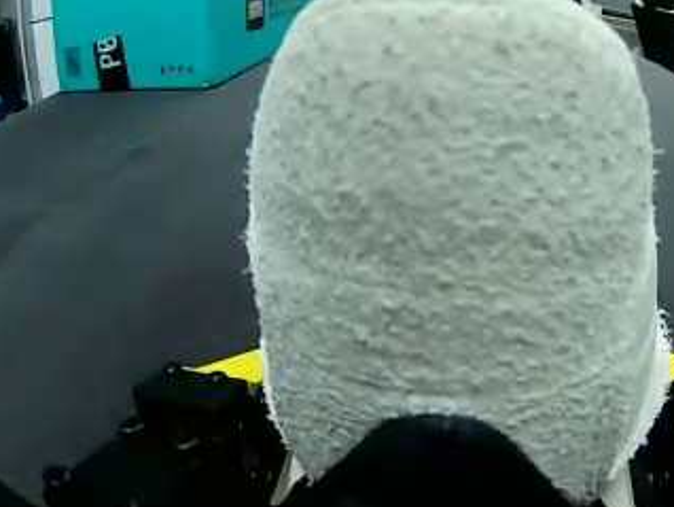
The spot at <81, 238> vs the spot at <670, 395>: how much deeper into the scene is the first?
approx. 0.171 m
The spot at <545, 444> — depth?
approx. 0.056 m
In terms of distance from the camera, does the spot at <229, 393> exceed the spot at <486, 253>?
yes
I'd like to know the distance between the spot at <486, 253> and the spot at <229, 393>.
approx. 0.053 m
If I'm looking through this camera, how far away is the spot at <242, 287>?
approx. 0.199 m
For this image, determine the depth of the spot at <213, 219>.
approx. 0.247 m
